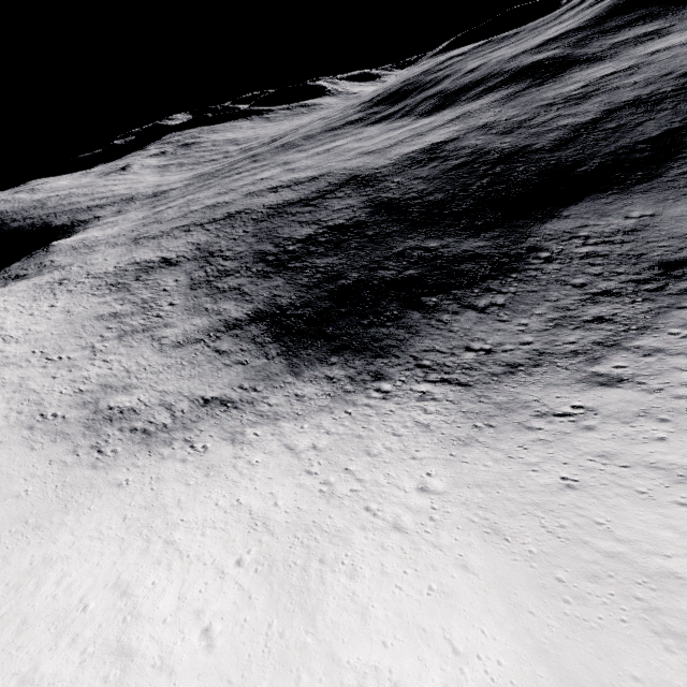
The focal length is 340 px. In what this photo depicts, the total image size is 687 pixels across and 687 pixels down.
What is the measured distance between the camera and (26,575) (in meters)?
19.7

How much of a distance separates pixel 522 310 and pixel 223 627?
32019 mm

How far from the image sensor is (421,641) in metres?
12.7

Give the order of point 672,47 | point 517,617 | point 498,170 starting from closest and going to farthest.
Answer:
point 517,617 → point 498,170 → point 672,47

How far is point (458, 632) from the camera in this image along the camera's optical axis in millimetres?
12695

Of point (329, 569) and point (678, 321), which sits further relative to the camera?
point (678, 321)

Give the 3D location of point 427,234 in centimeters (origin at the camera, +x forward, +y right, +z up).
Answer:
(4888, 1199, 1550)

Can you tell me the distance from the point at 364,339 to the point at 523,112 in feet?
212

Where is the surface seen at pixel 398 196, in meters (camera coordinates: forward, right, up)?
(60.28, 9.70, 25.71)

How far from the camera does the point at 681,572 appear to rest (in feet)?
42.1

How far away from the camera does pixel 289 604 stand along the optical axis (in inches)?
596

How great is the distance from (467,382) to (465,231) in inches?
1039

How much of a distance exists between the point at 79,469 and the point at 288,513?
64.9 feet

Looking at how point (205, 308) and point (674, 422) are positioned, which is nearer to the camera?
point (674, 422)

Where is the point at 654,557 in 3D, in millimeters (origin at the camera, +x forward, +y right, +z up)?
(13570, 12277, -8460)

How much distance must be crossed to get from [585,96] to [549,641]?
271 ft

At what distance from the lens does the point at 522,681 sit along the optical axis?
35.8ft

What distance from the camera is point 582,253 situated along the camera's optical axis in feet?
113

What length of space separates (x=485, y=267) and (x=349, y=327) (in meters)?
17.2

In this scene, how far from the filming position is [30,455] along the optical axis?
2939cm

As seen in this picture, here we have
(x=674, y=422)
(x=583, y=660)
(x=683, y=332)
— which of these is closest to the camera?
(x=583, y=660)

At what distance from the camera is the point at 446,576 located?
15.0 m

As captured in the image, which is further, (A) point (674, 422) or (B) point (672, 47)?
(B) point (672, 47)
